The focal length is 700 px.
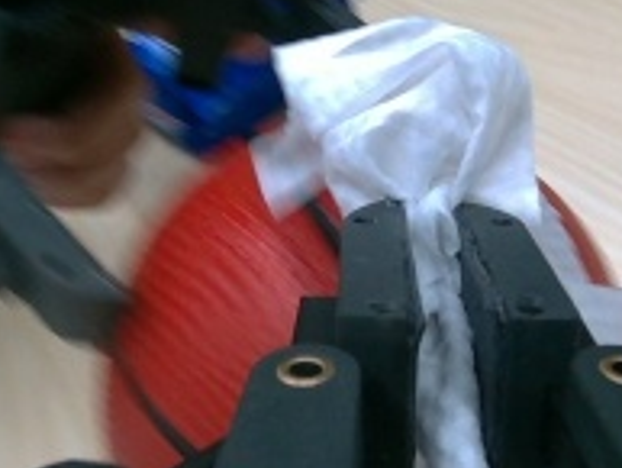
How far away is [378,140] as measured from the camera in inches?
4.16

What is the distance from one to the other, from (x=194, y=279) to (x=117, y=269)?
21.5 cm

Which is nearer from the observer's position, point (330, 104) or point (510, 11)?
point (330, 104)

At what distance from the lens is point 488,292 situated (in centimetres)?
7.8

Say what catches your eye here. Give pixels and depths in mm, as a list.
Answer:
- ball [204, 311]: 119 mm
- wipe [410, 117]: 108 mm

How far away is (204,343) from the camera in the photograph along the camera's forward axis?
115mm

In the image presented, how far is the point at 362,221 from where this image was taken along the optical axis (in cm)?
9.4

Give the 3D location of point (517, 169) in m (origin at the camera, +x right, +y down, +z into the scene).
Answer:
(0.034, -0.011, 0.112)

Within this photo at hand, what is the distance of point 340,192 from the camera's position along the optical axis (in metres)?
0.110

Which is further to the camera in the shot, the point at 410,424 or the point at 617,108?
the point at 617,108

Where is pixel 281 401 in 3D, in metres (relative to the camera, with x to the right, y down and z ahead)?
(-0.002, 0.015, 0.062)

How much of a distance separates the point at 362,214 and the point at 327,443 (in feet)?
0.144

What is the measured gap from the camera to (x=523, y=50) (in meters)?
0.372

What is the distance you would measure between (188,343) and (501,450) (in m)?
0.058

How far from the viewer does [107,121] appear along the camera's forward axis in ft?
0.704

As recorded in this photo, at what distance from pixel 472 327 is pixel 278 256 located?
45 mm

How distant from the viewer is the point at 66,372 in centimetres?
29.0
